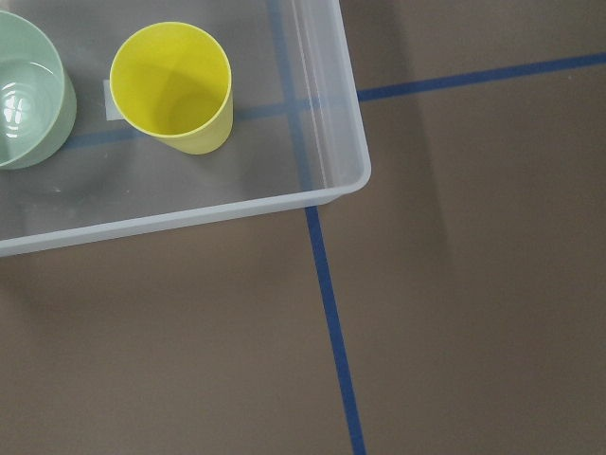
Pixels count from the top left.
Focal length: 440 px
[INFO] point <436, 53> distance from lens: 37.4 cm.
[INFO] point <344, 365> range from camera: 34.5 cm.
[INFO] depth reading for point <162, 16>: 36.9 cm.
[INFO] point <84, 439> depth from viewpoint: 33.2 cm.
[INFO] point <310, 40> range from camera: 35.8 cm.
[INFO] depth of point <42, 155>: 33.8 cm.
